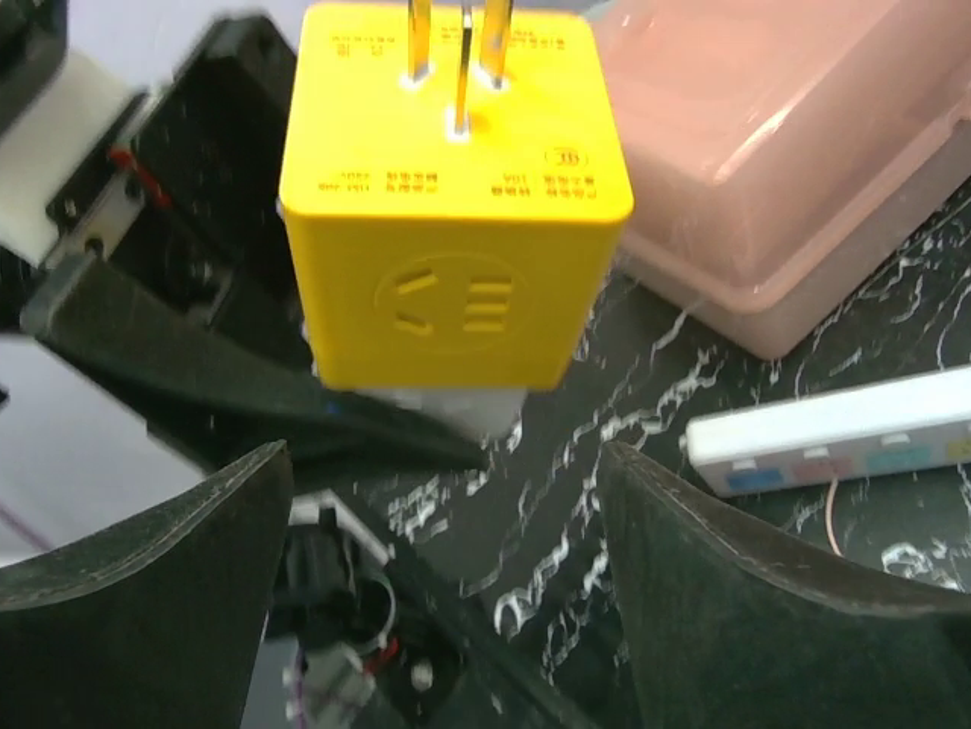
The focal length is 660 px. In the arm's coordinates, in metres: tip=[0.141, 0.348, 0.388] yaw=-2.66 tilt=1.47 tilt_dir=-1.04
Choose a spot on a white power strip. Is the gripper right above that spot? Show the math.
White power strip: at (912, 424)
Going straight down, the gripper lands at: (750, 675)
Gap right in the picture ≈ 0.128 m
Gap up in the picture ≈ 0.105 m
Picture right, in the arm's axes = (cos(yaw), sin(yaw)) = (cos(-2.66), sin(-2.66)) = (-0.886, -0.463)
Picture up, in the arm's axes = (-sin(yaw), cos(yaw)) = (0.463, -0.886)
Move = gap right * picture right + gap up * picture up = 0.128 * (-0.886, -0.463) + 0.105 * (0.463, -0.886) = (-0.065, -0.152) m
New position = tip + move = (0.141, 0.348) + (-0.065, -0.152) = (0.076, 0.196) m
Length of the move = sqrt((-0.065)^2 + (-0.152)^2) = 0.165 m
Lined up (within 0.02 m)? 0.165 >= 0.02, so no
